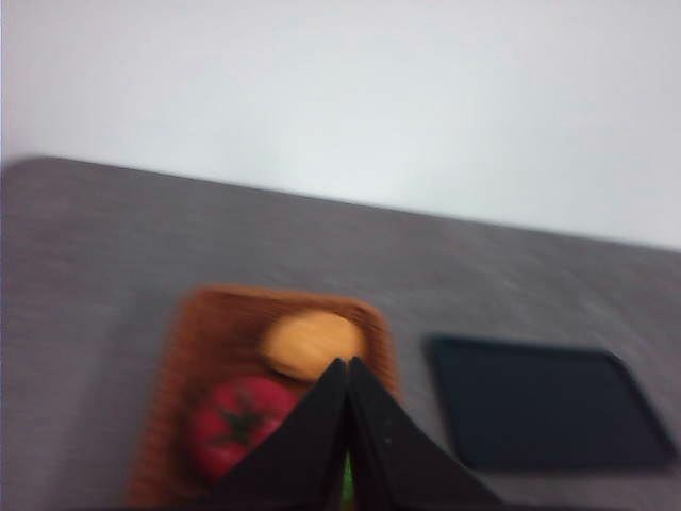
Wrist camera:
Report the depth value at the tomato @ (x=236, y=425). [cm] 35.4 centimetres
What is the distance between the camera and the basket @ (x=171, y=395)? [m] 0.375 metres
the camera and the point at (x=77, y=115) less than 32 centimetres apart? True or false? false
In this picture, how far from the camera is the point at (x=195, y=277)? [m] 0.569 metres
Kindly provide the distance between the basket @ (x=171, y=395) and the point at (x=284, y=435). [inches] 12.8 inches
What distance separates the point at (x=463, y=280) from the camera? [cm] 69.9 centimetres
